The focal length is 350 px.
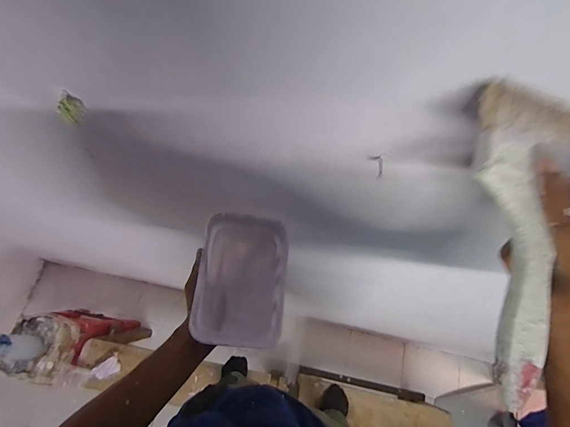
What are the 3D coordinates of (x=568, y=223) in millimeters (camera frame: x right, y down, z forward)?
(167, 6, 199)

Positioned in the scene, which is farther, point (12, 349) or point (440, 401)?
point (440, 401)

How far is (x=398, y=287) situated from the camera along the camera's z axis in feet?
5.730

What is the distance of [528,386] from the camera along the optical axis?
19.1cm

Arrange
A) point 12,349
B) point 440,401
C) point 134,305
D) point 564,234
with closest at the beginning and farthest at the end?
1. point 564,234
2. point 12,349
3. point 440,401
4. point 134,305

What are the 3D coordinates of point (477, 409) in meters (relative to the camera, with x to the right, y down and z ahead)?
(0.913, 0.931, 1.615)

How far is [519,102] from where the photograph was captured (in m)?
0.217

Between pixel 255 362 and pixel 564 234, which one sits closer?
pixel 564 234

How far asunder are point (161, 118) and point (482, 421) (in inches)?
73.69

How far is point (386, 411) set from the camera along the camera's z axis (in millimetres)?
1317

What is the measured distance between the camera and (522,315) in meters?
0.195

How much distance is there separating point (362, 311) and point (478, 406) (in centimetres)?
67.9

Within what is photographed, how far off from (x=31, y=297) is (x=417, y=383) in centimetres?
196.0

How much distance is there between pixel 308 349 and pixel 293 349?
0.080 meters

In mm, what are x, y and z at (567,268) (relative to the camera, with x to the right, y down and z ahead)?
(169, 33, 202)

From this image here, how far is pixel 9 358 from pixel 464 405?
193.9 centimetres

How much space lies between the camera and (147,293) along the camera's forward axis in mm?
2029

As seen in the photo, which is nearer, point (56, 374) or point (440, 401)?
point (56, 374)

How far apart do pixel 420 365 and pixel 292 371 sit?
2.140ft

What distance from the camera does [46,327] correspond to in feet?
4.546

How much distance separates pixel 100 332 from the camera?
1.498m

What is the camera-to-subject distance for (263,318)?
47.5cm

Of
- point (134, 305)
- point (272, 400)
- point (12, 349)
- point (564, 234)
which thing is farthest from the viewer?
point (134, 305)
